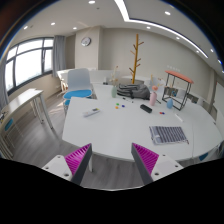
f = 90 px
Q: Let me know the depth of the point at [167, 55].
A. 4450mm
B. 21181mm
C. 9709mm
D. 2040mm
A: D.
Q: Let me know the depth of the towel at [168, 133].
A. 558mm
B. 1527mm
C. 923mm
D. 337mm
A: A.
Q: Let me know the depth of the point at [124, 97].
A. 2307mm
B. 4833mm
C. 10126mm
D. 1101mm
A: D.
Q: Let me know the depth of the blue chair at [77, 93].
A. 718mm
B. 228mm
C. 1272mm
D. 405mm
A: C.
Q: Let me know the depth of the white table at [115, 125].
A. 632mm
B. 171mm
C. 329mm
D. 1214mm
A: A.
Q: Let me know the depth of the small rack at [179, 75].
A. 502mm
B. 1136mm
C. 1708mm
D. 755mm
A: D.
